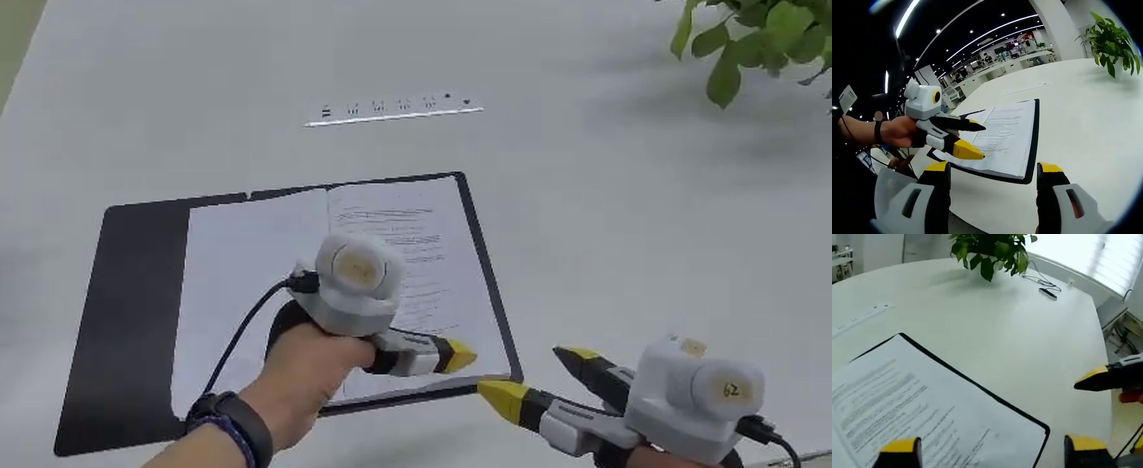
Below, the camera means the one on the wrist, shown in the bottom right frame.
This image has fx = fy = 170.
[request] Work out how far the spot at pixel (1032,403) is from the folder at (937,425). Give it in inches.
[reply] 5.6 in
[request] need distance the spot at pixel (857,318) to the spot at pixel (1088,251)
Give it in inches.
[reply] 93.4 in
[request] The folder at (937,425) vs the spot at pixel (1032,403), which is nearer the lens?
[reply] The folder at (937,425)
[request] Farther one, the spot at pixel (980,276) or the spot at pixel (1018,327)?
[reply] The spot at pixel (980,276)
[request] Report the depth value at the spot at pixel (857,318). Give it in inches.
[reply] 12.6 in
